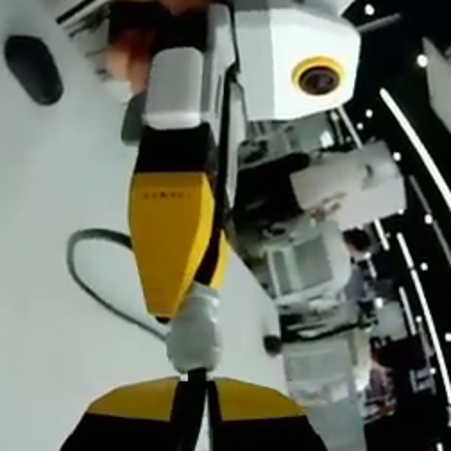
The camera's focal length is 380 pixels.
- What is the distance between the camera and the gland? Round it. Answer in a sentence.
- I'd estimate 12 cm.
